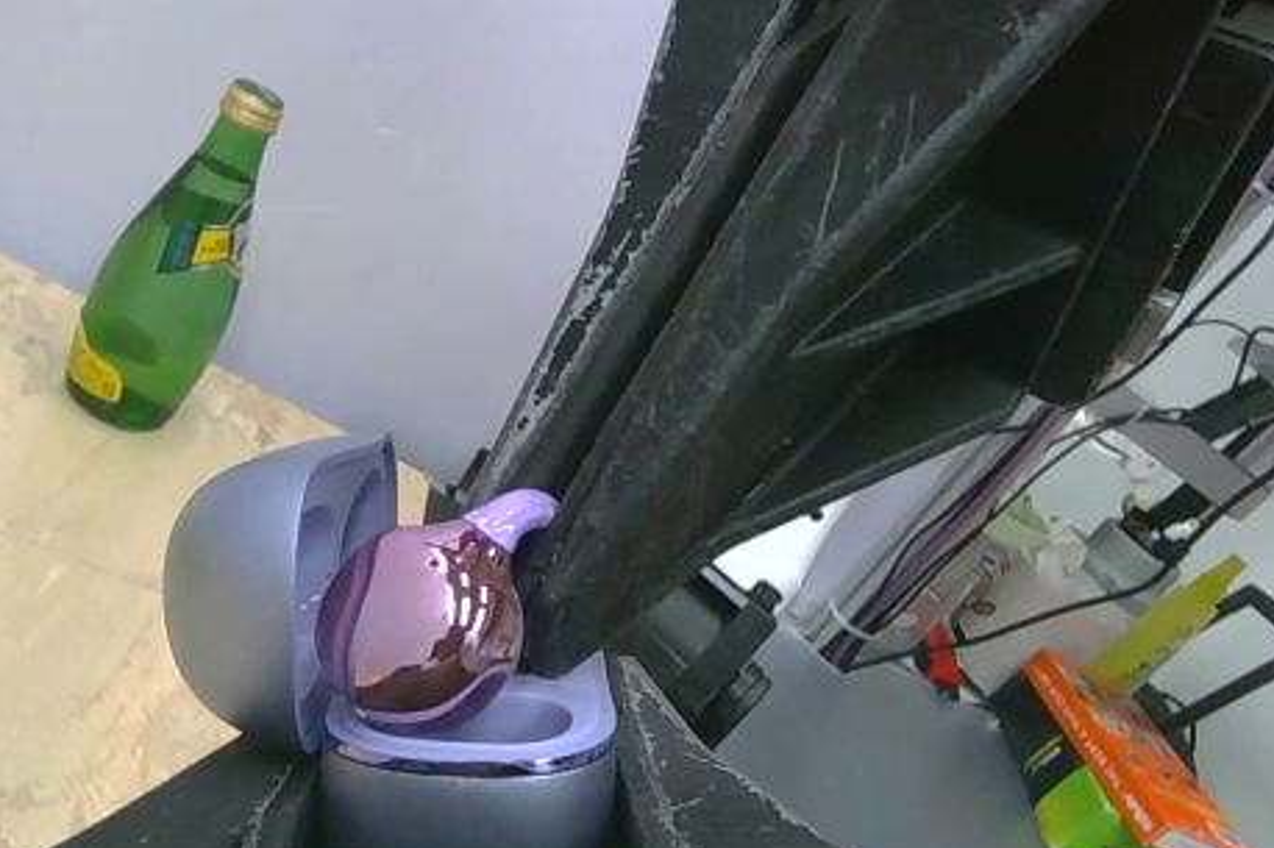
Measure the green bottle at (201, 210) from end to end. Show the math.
Actual size ≈ 18.9 cm
Edge pixels: (108, 421), (258, 84)
Size in the image = √((258 - 108)² + (421 - 84)²) = 369 px
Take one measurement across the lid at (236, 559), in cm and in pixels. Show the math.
Actual size ≈ 1.5 cm
Edge pixels: (170, 537), (325, 590)
Size in the image = √((325 - 170)² + (590 - 537)²) = 164 px
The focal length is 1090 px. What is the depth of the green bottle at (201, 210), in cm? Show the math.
Distance from the camera = focal length · actual size / size in the image = 1090 · 18.9 / 369 = 55.8 cm
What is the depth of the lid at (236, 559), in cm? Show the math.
Distance from the camera = focal length · actual size / size in the image = 1090 · 1.5 / 164 = 10.0 cm
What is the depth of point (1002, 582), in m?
0.87
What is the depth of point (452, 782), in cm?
8.9
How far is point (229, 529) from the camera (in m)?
0.10
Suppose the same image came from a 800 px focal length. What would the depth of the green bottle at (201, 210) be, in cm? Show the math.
Distance from the camera = focal length · actual size / size in the image = 800 · 18.9 / 369 = 41.0 cm
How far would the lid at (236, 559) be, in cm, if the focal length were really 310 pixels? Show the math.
Distance from the camera = focal length · actual size / size in the image = 310 · 1.5 / 164 = 2.8 cm
